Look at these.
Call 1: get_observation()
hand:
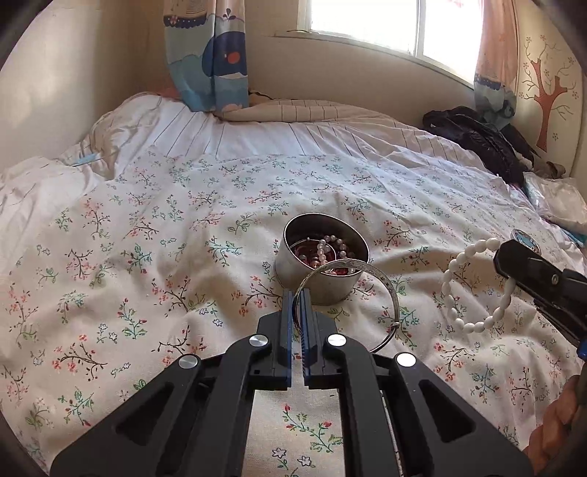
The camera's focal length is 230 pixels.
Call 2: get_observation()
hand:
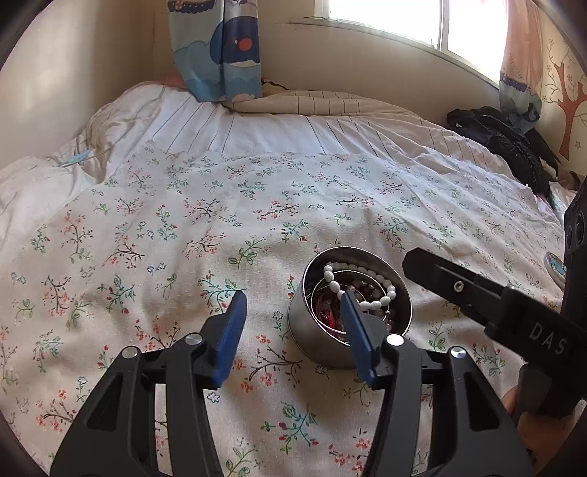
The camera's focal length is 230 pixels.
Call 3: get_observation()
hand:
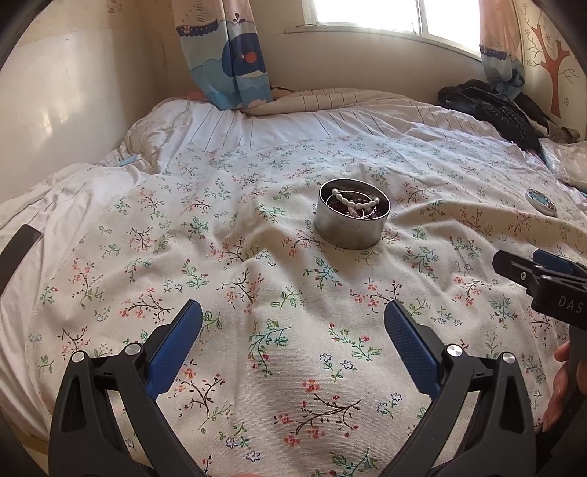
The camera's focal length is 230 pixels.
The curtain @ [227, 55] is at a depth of 68 cm.
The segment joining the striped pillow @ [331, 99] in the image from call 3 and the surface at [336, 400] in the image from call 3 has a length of 97 cm.
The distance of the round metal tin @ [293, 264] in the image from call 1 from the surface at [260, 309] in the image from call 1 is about 5 cm.
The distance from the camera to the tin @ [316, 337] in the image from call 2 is 15 cm.
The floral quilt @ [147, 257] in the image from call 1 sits 24 cm from the camera.
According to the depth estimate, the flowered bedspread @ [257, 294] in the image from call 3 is 22 cm from the camera.
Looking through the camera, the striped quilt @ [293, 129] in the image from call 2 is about 59 cm away.
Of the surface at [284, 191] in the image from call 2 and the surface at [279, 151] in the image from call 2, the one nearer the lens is the surface at [284, 191] in the image from call 2.
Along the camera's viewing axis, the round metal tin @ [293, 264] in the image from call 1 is 22 cm out.
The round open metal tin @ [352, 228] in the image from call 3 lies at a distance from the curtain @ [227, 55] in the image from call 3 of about 92 cm.
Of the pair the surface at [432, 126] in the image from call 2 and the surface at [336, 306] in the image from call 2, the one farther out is the surface at [432, 126] in the image from call 2.
